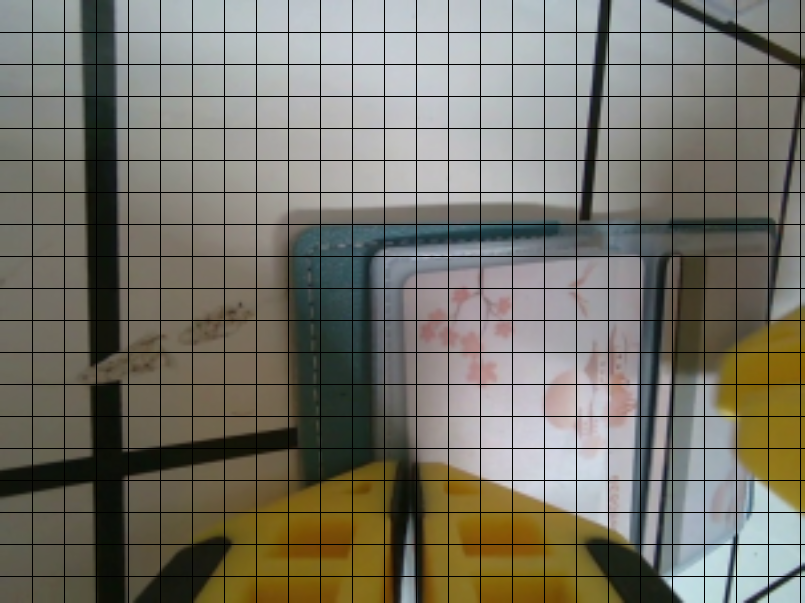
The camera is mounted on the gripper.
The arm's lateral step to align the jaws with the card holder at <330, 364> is 14 millimeters to the left.
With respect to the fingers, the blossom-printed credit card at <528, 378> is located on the right.
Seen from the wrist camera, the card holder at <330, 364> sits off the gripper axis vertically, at 24 millimeters up.
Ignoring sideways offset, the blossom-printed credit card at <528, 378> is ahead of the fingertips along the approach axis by 14 millimeters.
